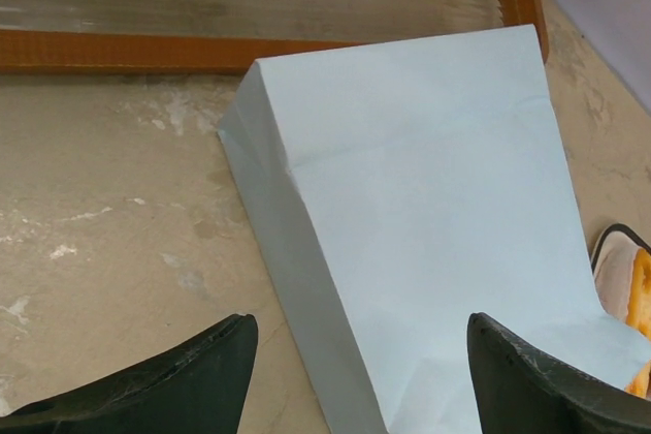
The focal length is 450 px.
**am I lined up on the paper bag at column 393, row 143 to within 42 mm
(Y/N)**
Y.

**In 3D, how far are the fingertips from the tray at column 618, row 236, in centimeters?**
44.8 cm.

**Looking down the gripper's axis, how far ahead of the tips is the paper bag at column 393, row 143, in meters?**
0.127 m.

